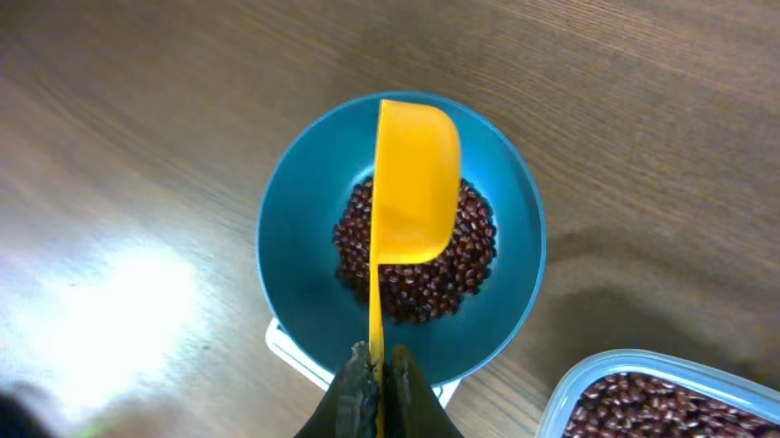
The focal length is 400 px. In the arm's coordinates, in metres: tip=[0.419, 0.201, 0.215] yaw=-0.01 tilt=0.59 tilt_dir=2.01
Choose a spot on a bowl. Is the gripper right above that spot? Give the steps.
Bowl: pixel (453, 342)
Going straight down, the gripper lands at: (461, 296)
Gap right in the picture ≈ -0.003 m
Gap up in the picture ≈ -0.025 m
Picture right, in the arm's axes = (cos(yaw), sin(yaw)) = (cos(-0.01), sin(-0.01)) = (1.000, -0.010)
Picture up, in the arm's axes = (-sin(yaw), cos(yaw)) = (0.010, 1.000)
Move = gap right * picture right + gap up * picture up = -0.003 * (1.000, -0.010) + (-0.025) * (0.010, 1.000) = (-0.003, -0.025) m
Target = tip + move = (0.419, 0.201) + (-0.003, -0.025) = (0.416, 0.176) m
Distance to move = sqrt((-0.003)^2 + (-0.025)^2) = 0.025 m
Lined up (within 0.02 m)? 0.025 >= 0.02, so no
